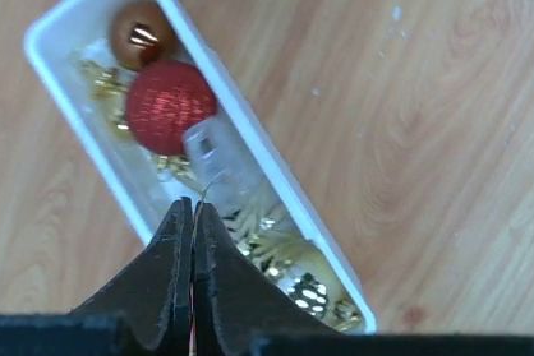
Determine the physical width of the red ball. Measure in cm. 5.6 centimeters
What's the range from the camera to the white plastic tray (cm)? 36.4 centimeters
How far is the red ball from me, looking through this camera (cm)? 32.1 centimeters
